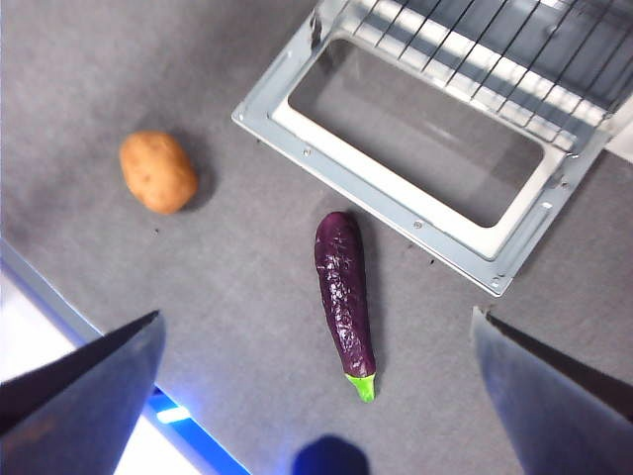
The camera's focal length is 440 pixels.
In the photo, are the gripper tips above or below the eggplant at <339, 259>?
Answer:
below
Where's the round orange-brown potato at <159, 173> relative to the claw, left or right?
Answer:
left
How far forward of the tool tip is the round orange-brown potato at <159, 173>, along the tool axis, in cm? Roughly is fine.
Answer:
31
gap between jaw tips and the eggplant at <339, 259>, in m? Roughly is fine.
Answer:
0.28
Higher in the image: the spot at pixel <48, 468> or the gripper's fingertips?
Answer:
the gripper's fingertips
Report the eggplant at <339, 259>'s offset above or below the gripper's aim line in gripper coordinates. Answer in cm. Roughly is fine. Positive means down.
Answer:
9
